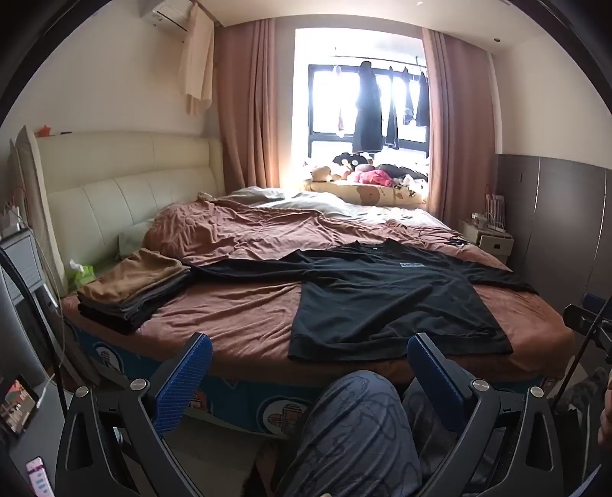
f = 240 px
depth reading for pixel (303, 186)	2.01 metres
farther target (pixel (292, 91), pixel (306, 212))	Pixel (292, 91)
pixel (142, 303) z distance from camera	0.46 metres
pixel (292, 91) / pixel (396, 359) distance	2.17 metres
pixel (507, 278) → pixel (303, 186) length	1.74 metres
pixel (142, 303)–pixel (306, 212) distance	1.07 metres
